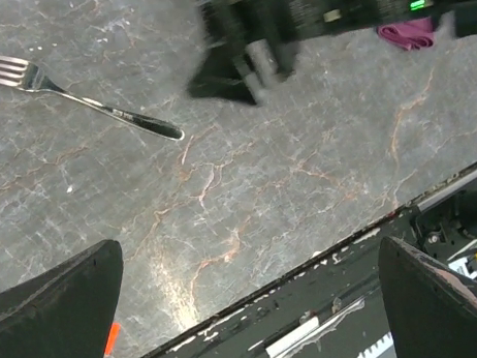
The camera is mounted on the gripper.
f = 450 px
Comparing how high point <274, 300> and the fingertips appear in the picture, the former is lower.
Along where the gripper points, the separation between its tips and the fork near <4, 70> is 24.3 cm.
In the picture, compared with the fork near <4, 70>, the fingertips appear lower.
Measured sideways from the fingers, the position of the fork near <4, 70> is 21.0 cm to the left.
